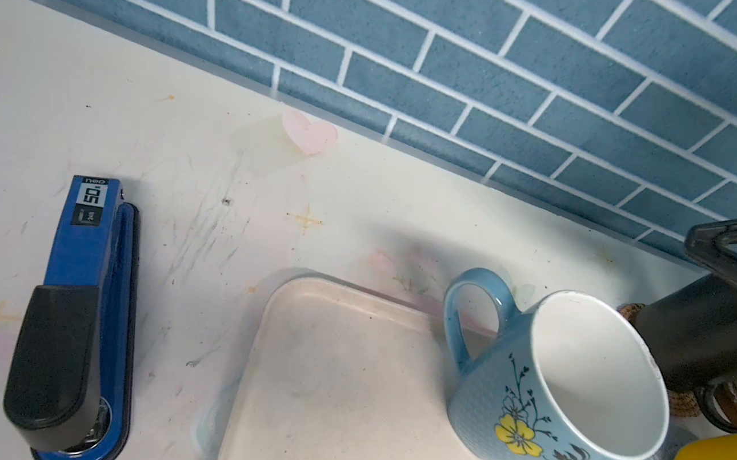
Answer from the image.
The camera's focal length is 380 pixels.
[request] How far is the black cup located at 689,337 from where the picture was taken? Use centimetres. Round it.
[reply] 31 cm
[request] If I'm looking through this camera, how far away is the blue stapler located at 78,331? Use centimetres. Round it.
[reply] 17 cm
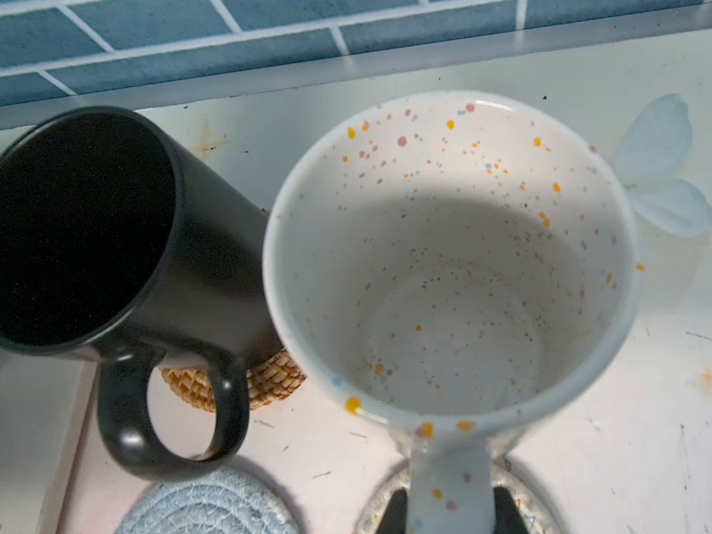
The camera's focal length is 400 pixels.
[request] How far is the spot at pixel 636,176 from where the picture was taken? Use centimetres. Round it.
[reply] 20 cm
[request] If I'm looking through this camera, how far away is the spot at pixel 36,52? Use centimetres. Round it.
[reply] 33 cm
